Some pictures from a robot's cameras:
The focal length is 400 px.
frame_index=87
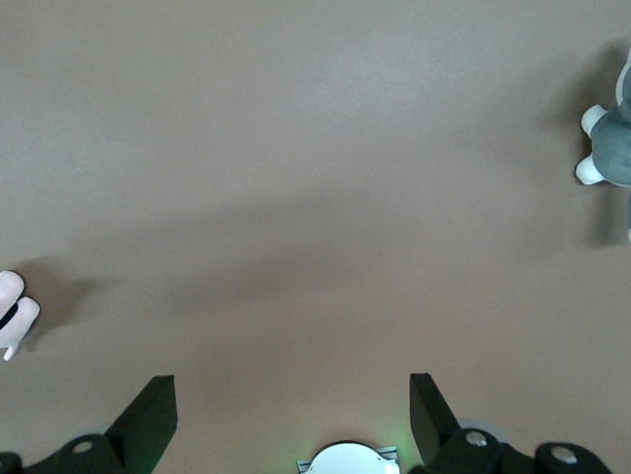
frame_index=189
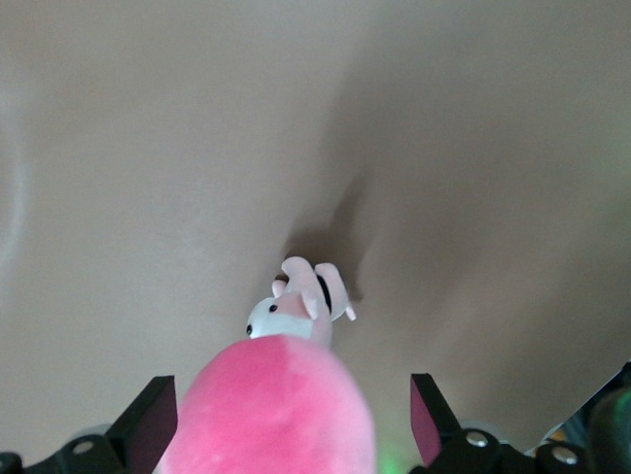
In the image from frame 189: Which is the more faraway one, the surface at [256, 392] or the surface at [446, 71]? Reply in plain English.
I think the surface at [446, 71].

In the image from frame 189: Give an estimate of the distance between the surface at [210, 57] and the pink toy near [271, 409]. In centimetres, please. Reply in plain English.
It's about 45 cm.

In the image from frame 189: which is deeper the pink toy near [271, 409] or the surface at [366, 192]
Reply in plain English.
The surface at [366, 192] sits farther back.

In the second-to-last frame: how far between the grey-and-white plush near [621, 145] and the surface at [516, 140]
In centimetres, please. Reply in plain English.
It comes to 13 cm.

